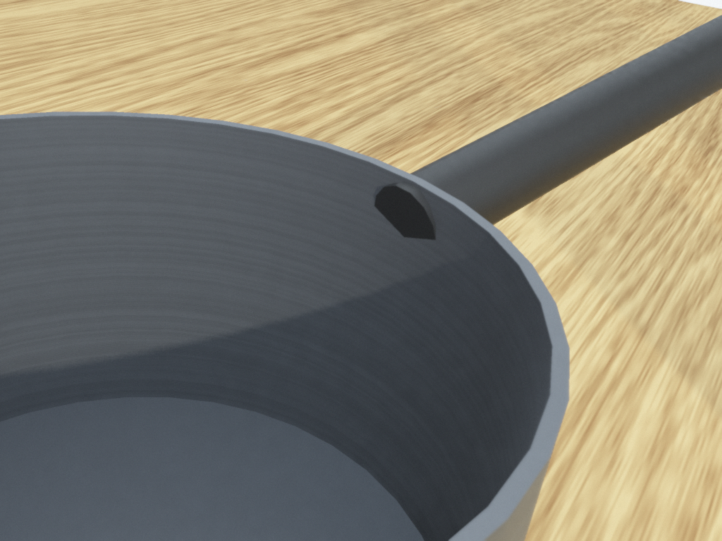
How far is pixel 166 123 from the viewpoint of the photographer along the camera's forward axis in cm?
22.2

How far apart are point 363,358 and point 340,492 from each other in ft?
0.127

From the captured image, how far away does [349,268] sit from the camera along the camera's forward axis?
224 millimetres

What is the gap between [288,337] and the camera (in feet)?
0.803

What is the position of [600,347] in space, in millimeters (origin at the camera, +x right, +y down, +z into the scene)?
(92, 30, 321)

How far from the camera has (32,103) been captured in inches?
19.20

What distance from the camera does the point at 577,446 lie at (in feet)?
0.881

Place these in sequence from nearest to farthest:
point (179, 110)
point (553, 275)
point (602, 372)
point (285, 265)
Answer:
point (285, 265), point (602, 372), point (553, 275), point (179, 110)

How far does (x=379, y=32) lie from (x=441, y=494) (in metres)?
0.569

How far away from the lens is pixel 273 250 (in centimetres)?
23.4

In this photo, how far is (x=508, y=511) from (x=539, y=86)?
553 millimetres

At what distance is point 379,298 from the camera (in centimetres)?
22.0

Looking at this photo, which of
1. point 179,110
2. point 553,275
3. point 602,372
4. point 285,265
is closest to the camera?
point 285,265

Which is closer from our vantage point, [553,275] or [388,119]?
[553,275]

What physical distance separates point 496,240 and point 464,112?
0.390 meters

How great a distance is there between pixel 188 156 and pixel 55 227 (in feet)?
0.137

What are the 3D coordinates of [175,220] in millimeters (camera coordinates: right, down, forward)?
(-52, -14, 235)

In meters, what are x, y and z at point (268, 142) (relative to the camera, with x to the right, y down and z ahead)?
(-0.024, -0.034, 0.221)

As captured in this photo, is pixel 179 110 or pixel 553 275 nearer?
pixel 553 275

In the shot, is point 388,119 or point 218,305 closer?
point 218,305

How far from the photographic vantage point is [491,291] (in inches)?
7.11

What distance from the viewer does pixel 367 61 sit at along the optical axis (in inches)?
25.01

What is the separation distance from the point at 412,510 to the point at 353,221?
0.080m
